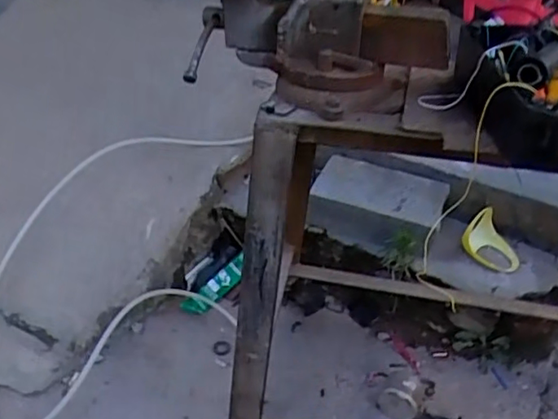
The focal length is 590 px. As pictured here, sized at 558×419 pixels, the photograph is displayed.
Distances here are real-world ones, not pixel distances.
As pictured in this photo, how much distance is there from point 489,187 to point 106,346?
0.970 meters

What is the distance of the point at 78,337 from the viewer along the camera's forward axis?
132.0 cm

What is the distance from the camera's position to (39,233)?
1383 mm

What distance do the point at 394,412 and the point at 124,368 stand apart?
595 millimetres

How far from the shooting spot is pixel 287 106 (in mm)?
832

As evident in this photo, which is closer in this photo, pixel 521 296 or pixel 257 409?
pixel 257 409

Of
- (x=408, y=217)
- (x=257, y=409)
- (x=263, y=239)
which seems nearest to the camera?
(x=263, y=239)

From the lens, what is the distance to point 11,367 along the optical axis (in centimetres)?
129.1

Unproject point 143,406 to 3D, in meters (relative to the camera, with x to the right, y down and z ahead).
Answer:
(-0.283, 0.412, 1.254)

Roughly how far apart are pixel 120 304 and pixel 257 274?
55.9 cm

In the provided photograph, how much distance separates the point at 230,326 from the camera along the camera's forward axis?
4.600 feet

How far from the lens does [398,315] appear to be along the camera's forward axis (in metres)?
1.438

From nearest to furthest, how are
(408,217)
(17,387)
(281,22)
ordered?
(281,22) < (17,387) < (408,217)

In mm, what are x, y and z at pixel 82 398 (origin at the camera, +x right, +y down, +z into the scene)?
(-411, 396, 1261)

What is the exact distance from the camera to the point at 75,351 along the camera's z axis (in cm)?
130.9

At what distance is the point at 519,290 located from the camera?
137.0 centimetres

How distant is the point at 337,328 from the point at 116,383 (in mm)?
519

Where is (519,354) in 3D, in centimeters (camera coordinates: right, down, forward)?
(56.4, 34.0, 136.5)

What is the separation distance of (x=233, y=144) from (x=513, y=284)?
0.805m

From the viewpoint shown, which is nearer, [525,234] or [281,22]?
[281,22]

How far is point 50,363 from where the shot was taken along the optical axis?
1.292m

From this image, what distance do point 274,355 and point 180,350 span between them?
21.8 cm
